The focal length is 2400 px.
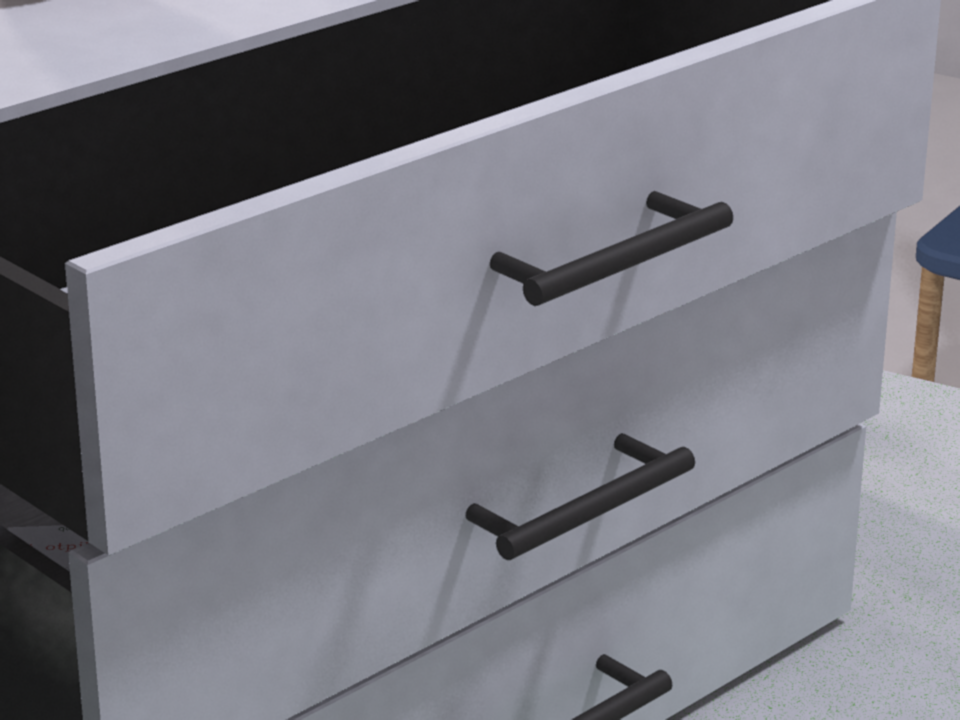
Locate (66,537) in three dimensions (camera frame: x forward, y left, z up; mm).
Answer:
(1025, 177, -76)

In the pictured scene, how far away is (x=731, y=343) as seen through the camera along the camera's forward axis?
3.555 feet

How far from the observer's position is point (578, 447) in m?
1.031

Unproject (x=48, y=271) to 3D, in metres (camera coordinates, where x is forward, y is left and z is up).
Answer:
(1.015, 0.183, 0.037)

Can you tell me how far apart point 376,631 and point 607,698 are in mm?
182

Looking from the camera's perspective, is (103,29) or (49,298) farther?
(103,29)

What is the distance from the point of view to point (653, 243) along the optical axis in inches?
37.05

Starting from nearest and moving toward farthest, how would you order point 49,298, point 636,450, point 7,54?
point 49,298
point 7,54
point 636,450

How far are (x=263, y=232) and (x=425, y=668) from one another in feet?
0.840

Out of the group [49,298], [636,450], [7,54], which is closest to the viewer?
[49,298]

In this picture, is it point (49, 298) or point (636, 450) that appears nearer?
point (49, 298)

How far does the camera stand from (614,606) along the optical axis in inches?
43.36

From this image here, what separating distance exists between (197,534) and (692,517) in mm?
309

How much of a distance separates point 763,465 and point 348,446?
0.955 feet

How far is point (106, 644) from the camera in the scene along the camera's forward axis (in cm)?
87.6

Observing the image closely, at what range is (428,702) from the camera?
3.378ft

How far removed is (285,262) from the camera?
2.804ft

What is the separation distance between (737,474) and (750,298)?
0.091 m

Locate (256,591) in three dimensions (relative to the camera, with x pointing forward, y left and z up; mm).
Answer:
(922, 86, -89)

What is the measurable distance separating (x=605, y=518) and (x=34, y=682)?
272 millimetres

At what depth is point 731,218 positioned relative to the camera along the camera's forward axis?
96.9 cm

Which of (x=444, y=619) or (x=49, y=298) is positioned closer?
(x=49, y=298)

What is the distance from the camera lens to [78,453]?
0.840 m
